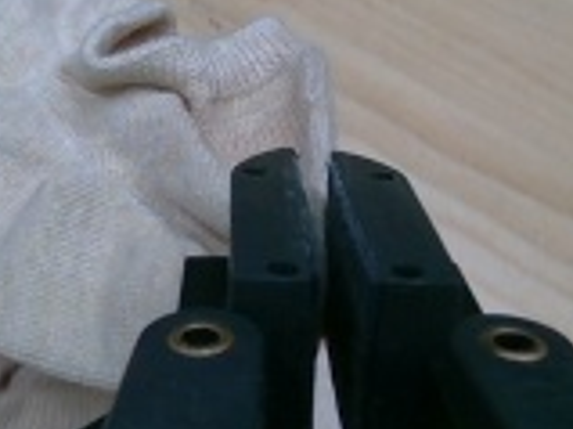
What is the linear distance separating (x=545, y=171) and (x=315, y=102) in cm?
11.1

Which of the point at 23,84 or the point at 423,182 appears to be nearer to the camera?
the point at 23,84

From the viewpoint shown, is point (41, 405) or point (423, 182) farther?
point (423, 182)

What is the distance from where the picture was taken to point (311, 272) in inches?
3.09

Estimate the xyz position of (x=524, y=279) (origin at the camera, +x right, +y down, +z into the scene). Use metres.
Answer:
(0.057, 0.015, 0.192)

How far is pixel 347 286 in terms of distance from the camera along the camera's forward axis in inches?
3.35

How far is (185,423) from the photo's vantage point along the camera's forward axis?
0.198 ft

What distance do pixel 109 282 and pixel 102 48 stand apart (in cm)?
4.7

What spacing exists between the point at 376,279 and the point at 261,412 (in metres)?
0.019

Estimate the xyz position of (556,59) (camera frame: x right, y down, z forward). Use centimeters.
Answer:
(8.2, -4.8, 24.2)

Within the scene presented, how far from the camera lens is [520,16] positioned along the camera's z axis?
254 millimetres

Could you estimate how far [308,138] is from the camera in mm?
121

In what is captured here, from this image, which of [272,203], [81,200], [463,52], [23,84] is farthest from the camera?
[463,52]

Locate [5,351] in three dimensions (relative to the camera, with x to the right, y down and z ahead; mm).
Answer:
(-38, 18, 103)

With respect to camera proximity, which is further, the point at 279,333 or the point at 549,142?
the point at 549,142

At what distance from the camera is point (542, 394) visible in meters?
0.064

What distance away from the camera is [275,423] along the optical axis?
3.15 inches

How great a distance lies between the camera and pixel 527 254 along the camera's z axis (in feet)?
0.643

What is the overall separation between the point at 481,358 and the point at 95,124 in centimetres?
8.1

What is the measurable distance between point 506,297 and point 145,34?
10.4 cm

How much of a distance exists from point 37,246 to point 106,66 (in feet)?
0.113

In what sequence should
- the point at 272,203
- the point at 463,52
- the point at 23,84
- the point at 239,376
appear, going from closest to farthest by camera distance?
the point at 239,376
the point at 272,203
the point at 23,84
the point at 463,52

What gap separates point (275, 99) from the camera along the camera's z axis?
12.5cm
